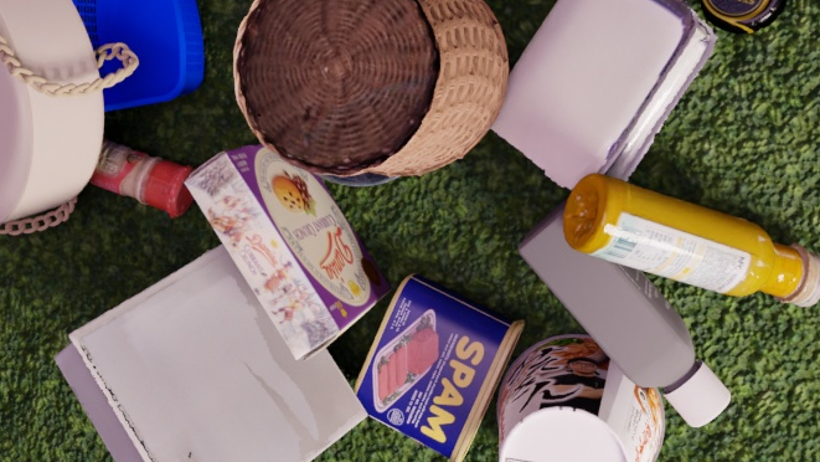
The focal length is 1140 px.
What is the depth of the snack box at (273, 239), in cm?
82.9
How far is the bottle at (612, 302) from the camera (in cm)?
79.9
